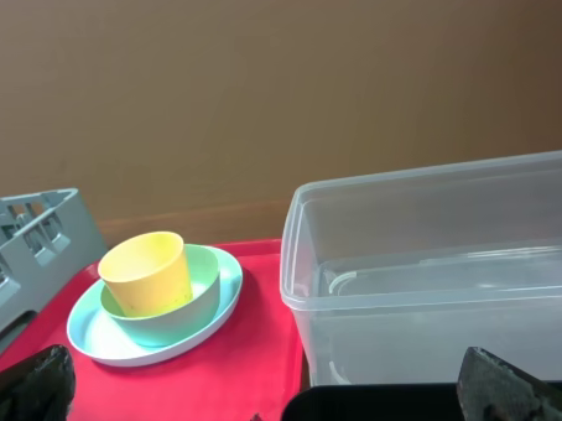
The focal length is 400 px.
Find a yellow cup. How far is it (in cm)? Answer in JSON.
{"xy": [144, 274], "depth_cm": 34.5}
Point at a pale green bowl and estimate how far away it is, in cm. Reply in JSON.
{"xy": [166, 328], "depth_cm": 34.6}
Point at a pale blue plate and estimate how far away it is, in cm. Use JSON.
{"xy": [100, 341], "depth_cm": 39.3}
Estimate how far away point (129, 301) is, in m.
0.33
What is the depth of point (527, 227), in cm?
38.3
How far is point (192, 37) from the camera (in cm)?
55.0
